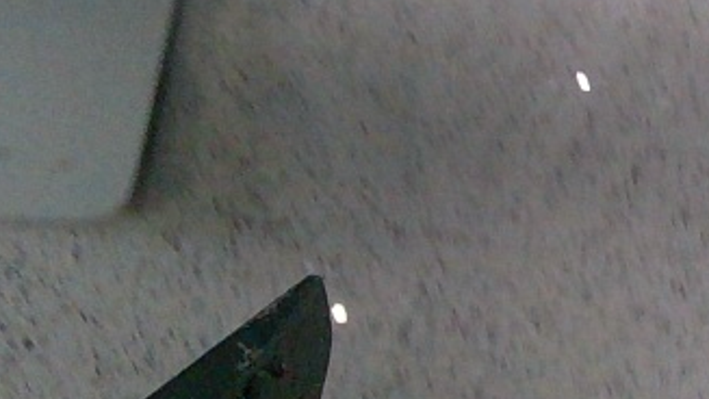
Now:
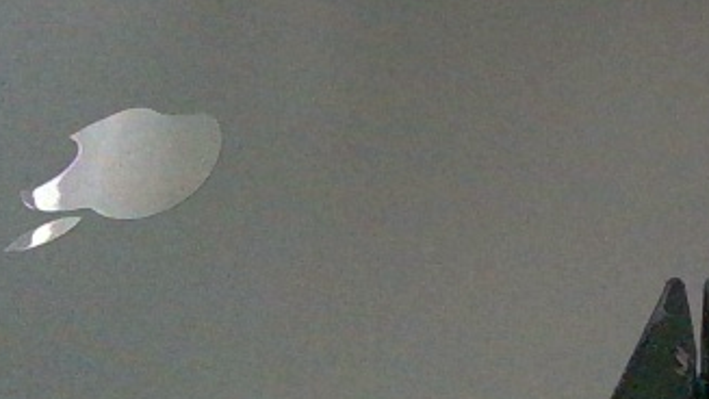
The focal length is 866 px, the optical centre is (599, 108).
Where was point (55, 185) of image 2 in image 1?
out of view
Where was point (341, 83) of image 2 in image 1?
out of view
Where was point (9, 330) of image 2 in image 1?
out of view
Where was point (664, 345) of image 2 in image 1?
on the gripper
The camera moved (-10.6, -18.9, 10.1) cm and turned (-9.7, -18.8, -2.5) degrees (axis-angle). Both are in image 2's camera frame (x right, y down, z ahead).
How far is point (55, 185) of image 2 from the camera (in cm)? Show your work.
Same point in image 1: out of view, so can't triangulate
Depth ~ 22.7 cm
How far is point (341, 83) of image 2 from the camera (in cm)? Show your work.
Same point in image 1: out of view, so can't triangulate
Depth ~ 22.8 cm
